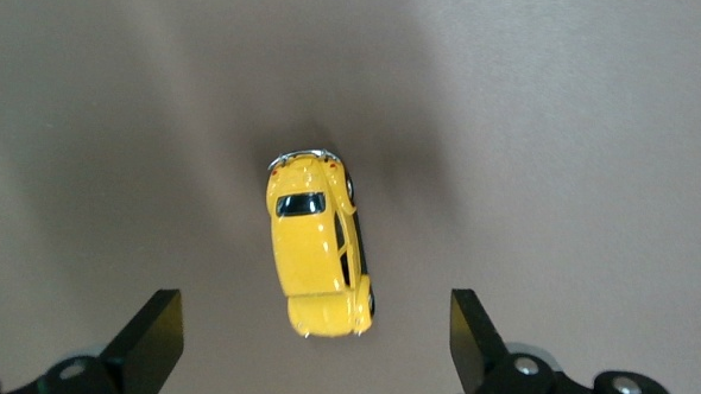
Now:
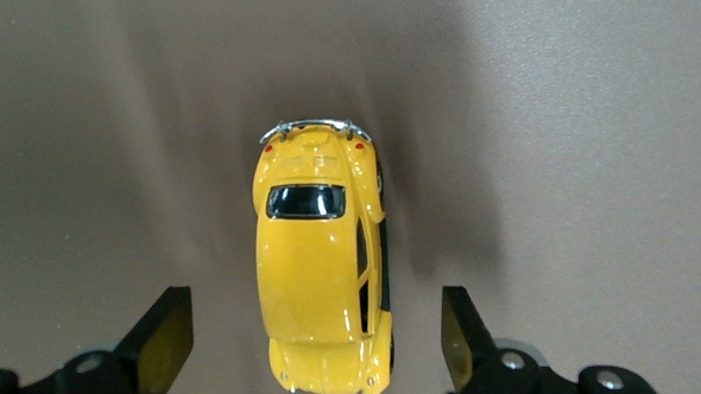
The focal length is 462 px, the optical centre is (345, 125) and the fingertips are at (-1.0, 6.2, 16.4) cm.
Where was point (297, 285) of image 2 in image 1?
[301, 261]
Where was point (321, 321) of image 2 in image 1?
[319, 283]
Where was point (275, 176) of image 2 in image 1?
[280, 190]
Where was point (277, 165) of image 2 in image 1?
[281, 183]
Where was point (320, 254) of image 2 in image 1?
[313, 238]
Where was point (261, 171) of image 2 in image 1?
[271, 188]
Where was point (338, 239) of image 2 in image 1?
[323, 227]
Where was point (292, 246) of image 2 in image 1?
[295, 235]
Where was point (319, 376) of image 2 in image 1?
[323, 322]
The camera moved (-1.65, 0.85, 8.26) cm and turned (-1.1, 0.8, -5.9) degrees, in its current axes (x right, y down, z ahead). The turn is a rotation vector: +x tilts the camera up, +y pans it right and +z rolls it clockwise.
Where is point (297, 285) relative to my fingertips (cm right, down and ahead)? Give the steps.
In image 1: (301, 261)
Lens distortion: small
With the camera's turn undone = (301, 261) rotated by (1.1, -0.8, 5.9) degrees = (281, 246)
Parallax in y = 246 − 285 = -39 px
Pixels from centre = 246 − 125 = 121 px
Depth = (focal length × move down − pixels from centre × move ahead) / parallax = (462 × 0.85 − 121 × 8.26) / (-39) = (392.7 − 999.46) / (-39) = -606.76 / (-39) = 15.6 cm
Right of the camera = (x − centre x) × depth / focal length = (297 − 345) × 15.6 / 462 = -1.6 cm
Down from the camera = (y − centre y) × depth / focal length = (285 − 125) × 15.6 / 462 = 5.4 cm
From the fingertips = (right, down, depth) − fingertips = (-1.6, 5.4, 15.6) − (-1.0, 6.2, 16.4) = (-0.6, -0.8, -0.8) cm
Between the fingers? yes
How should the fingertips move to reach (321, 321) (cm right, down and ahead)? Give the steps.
In image 1: (319, 283)
Lens distortion: small
With the camera's turn undone = (319, 283) rotated by (1.1, -0.8, 5.9) degrees = (297, 270)
Parallax in y = 270 − 321 = -51 px
Pixels from centre = 270 − 125 = 145 px
Depth = (focal length × move down − pixels from centre × move ahead) / parallax = (462 × 0.85 − 145 × 8.26) / (-51) = (392.7 − 1197.7) / (-51) = -805 / (-51) = 15.8 cm
Right of the camera = (x − centre x) × depth / focal length = (321 − 345) × 15.8 / 462 = -0.8 cm
Down from the camera = (y − centre y) × depth / focal length = (321 − 125) × 15.8 / 462 = 6.7 cm
From the fingertips = (right, down, depth) − fingertips = (-0.8, 6.7, 15.8) − (-1.0, 6.2, 16.4) = (0.2, 0.5, -0.6) cm
Between the fingers? yes
